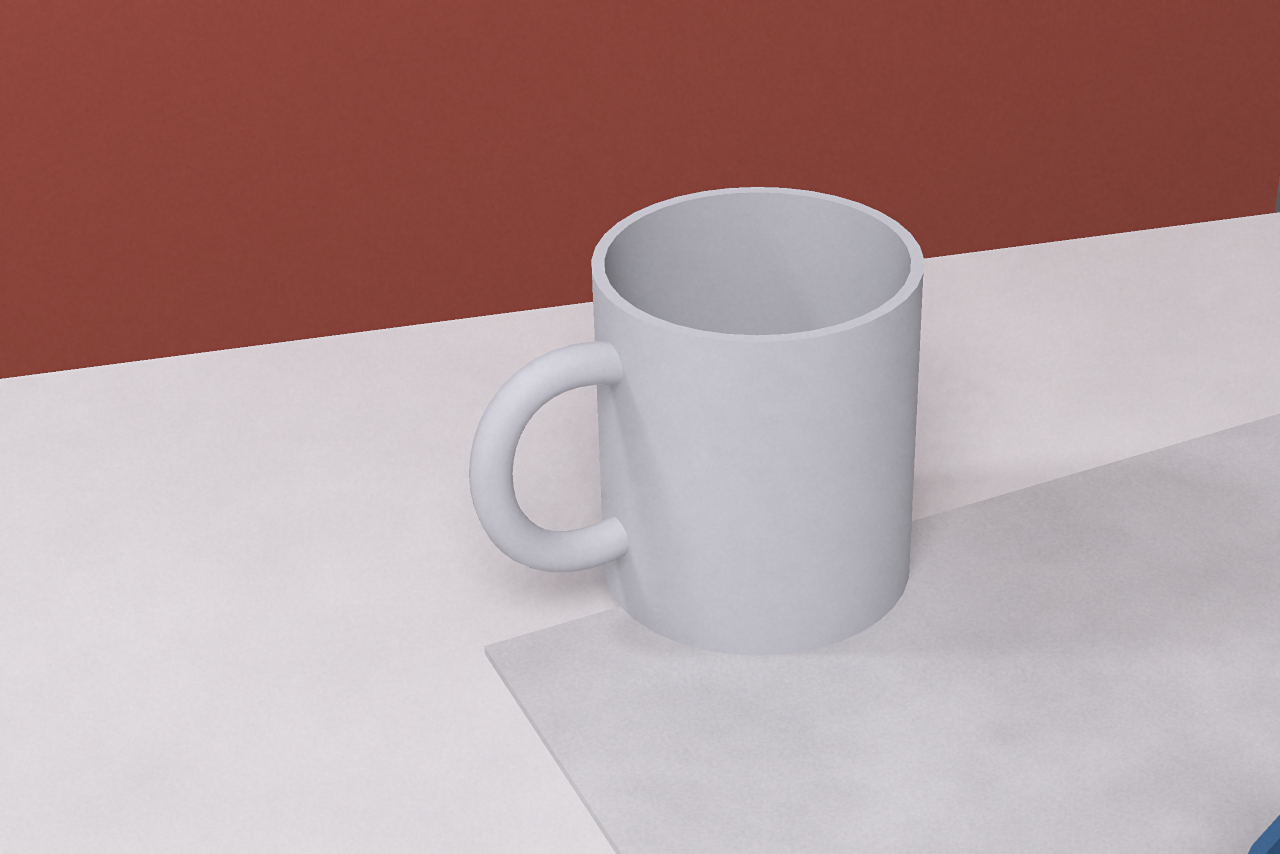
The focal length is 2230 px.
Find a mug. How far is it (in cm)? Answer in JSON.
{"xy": [736, 428], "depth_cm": 49.9}
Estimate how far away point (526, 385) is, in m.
0.50
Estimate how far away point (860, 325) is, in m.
0.49
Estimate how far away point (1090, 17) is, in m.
0.93
